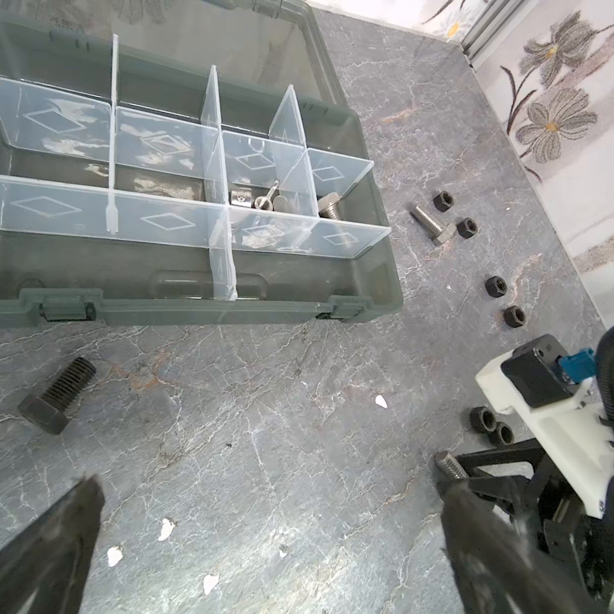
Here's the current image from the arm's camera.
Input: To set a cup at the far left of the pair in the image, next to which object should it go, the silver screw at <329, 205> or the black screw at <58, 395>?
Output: the black screw
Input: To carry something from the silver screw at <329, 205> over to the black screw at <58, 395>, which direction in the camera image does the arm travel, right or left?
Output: left
